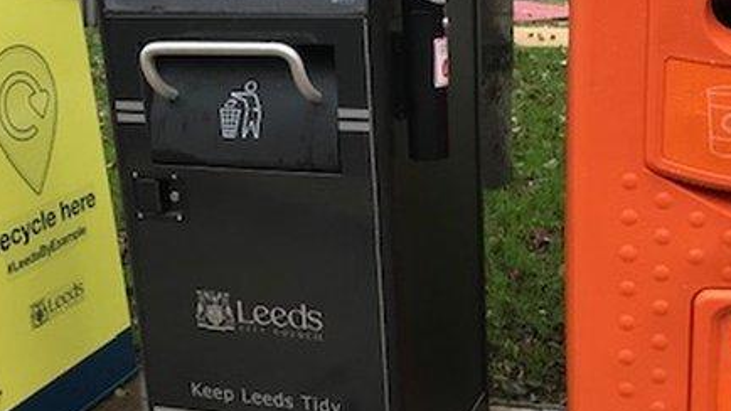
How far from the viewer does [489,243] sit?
15.2ft

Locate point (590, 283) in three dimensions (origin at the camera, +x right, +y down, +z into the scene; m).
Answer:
(0.46, 0.16, 2.25)

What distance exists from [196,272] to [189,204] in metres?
0.18

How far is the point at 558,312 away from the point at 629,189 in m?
1.97

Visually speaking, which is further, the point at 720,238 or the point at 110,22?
the point at 110,22

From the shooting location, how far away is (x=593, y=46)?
2094mm

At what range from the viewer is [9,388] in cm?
323

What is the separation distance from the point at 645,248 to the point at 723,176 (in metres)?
0.21

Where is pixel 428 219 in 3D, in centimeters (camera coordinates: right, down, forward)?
(16, 4, 279)

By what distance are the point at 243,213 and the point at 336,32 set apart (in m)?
0.52

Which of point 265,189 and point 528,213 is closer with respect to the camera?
point 265,189

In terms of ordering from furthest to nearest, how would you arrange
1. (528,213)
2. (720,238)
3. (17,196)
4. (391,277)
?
1. (528,213)
2. (17,196)
3. (391,277)
4. (720,238)

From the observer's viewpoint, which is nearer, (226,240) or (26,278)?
(226,240)

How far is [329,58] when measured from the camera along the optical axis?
8.16 feet

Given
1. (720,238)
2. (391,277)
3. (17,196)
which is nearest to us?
(720,238)

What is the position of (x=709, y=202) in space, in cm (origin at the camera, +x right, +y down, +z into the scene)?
(67, -1, 213)

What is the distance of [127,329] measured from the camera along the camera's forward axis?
384cm

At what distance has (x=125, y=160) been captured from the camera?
2757 millimetres

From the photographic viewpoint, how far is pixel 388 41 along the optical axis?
245cm

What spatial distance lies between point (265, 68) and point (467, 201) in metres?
0.80

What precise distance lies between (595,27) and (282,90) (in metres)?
0.77

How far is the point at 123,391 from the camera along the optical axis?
150 inches

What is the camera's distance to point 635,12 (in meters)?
2.05
